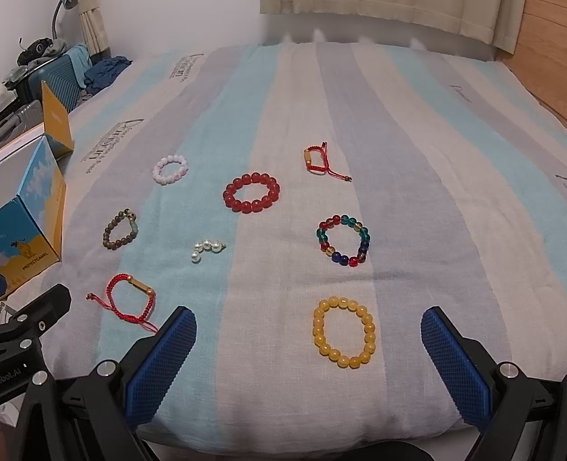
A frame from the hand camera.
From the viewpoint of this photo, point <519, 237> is twenty-nine centimetres away.
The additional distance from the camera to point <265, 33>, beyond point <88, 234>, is seventy-one centimetres.
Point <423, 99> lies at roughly sixty-five centimetres from the camera.
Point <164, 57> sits one hundred three centimetres from the camera.
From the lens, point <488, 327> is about twenty-two centimetres away.
